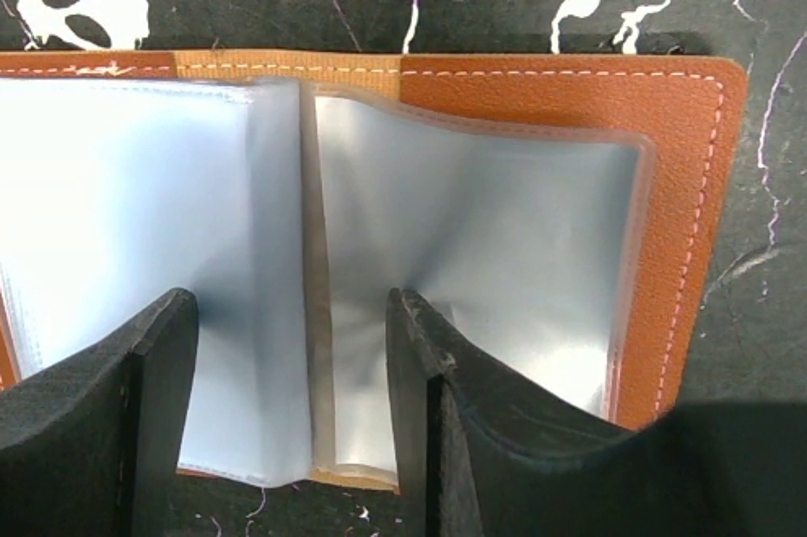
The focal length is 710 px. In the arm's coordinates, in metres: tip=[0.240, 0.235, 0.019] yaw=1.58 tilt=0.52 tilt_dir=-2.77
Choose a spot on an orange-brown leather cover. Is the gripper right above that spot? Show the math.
Orange-brown leather cover: pixel (671, 100)
Going straight down, the gripper lands at: (287, 305)
Error right in the picture ≈ 0.069 m
Error up in the picture ≈ 0.045 m
Picture right, in the arm's axes = (cos(yaw), sin(yaw)) = (cos(1.58), sin(1.58)) = (-0.009, 1.000)
Picture up, in the arm's axes = (-sin(yaw), cos(yaw)) = (-1.000, -0.009)
Move = error right * picture right + error up * picture up = 0.069 * (-0.009, 1.000) + 0.045 * (-1.000, -0.009) = (-0.046, 0.069) m
Target = tip + move = (0.240, 0.235) + (-0.046, 0.069) = (0.194, 0.304) m
Length of the move = sqrt((-0.046)^2 + 0.069^2) = 0.083 m
Lined up (within 0.02 m)? 0.083 >= 0.02, so no
